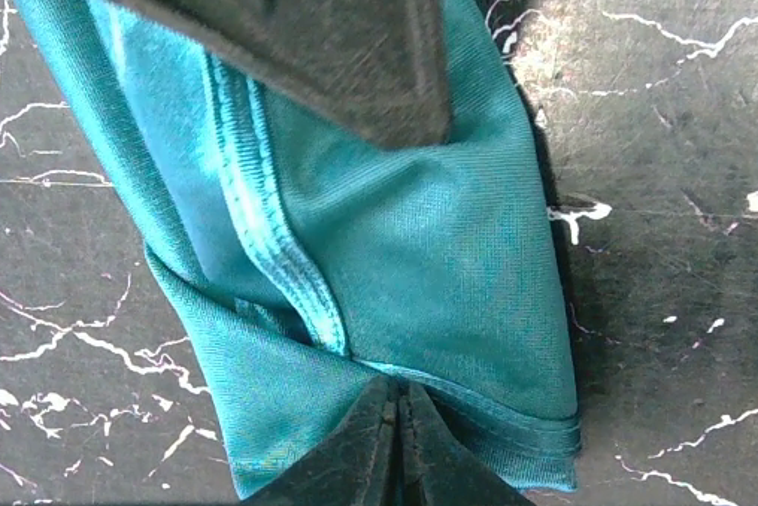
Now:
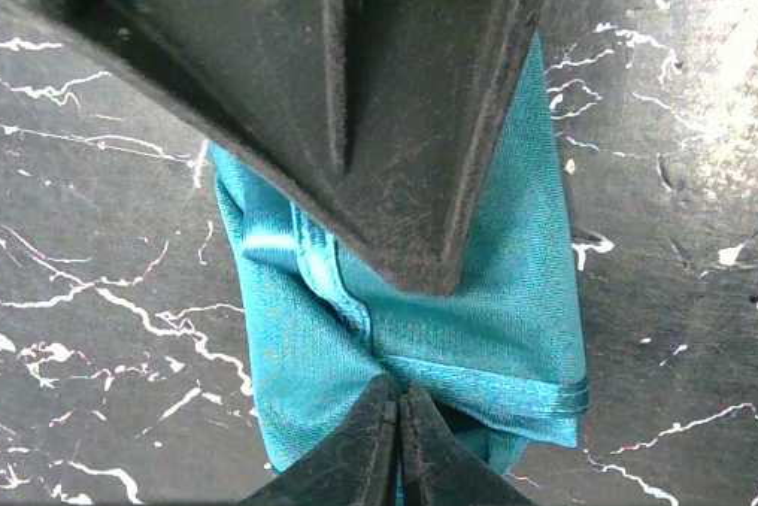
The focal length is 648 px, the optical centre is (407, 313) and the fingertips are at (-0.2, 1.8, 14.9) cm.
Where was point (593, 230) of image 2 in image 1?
[582, 194]
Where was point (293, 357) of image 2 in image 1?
[257, 395]
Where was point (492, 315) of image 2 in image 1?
[465, 322]
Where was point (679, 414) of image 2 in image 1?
[727, 404]
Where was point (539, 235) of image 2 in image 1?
[502, 213]
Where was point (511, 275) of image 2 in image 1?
[481, 269]
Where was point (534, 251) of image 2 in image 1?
[506, 237]
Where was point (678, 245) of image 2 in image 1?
[692, 196]
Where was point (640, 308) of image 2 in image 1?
[657, 280]
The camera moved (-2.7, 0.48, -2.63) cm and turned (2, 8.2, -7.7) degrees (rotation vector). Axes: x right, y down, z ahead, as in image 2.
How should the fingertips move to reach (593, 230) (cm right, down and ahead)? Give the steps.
In image 1: (582, 194)
Lens distortion: small
Corrected for the turn = (582, 194) rotated by (-2, -8.2, 7.7) degrees = (497, 238)
Shift in x = 497 - 593 = -96 px
Pixels from centre = 497 - 407 = 90 px
Depth = (focal length × move right - pixels from centre × move ahead) / shift = (648 × (-2.7) - 90 × (-2.63)) / (-96) = (-1749.6 - (-236.7)) / (-96) = -1512.9 / (-96) = 15.8 cm
Right of the camera = (x - centre x) × depth / focal length = (593 - 407) × 15.8 / 648 = 4.5 cm
Down from the camera = (y - centre y) × depth / focal length = (230 - 313) × 15.8 / 648 = -2.0 cm
Offset = (right, down, depth) - fingertips = (4.5, -2.0, 15.8) - (-0.2, 1.8, 14.9) = (4.7, -3.8, 0.9) cm
Between the fingers? no
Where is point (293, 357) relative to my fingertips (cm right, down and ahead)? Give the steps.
In image 1: (257, 395)
Lens distortion: small
Corrected for the turn = (257, 395) rotated by (-2, -8.2, 7.7) degrees = (143, 394)
Shift in x = 143 - 293 = -150 px
Pixels from centre = 143 - 407 = -264 px
Depth = (focal length × move right - pixels from centre × move ahead) / shift = (648 × (-2.7) - (-264) × (-2.63)) / (-150) = (-1749.6 - 694.32) / (-150) = -2443.92 / (-150) = 16.3 cm
Right of the camera = (x - centre x) × depth / focal length = (293 - 407) × 16.3 / 648 = -2.9 cm
Down from the camera = (y - centre y) × depth / focal length = (357 - 313) × 16.3 / 648 = 1.1 cm
Offset = (right, down, depth) - fingertips = (-2.9, 1.1, 16.3) - (-0.2, 1.8, 14.9) = (-2.7, -0.7, 1.4) cm
Between the fingers? maybe
